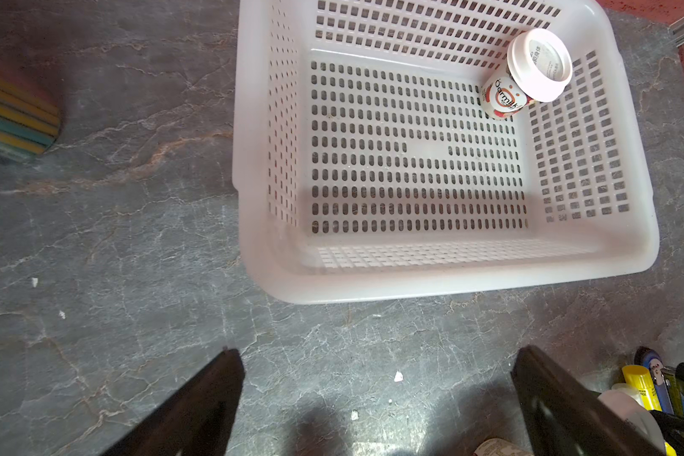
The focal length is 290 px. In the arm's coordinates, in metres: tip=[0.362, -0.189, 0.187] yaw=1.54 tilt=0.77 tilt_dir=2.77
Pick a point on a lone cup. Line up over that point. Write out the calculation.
Lone cup: at (535, 67)
Going straight down, the gripper lands at: (318, 308)
Offset right in the image: about 0.186 m
Offset up in the image: about 0.210 m
Image right, in the arm's axes = (cos(yaw), sin(yaw)) = (cos(1.54), sin(1.54)) = (0.031, 1.000)
Image up, in the arm's axes = (-sin(yaw), cos(yaw)) = (-1.000, 0.031)
Move = offset right * image right + offset up * image up = 0.186 * (0.031, 1.000) + 0.210 * (-1.000, 0.031) = (-0.204, 0.193) m
New position = tip + move = (0.362, -0.189) + (-0.204, 0.193) = (0.158, 0.004) m
Length of the move = sqrt((-0.204)^2 + 0.193^2) = 0.281 m
Lined up already (within 0.02 m)? 0.281 >= 0.02, so no
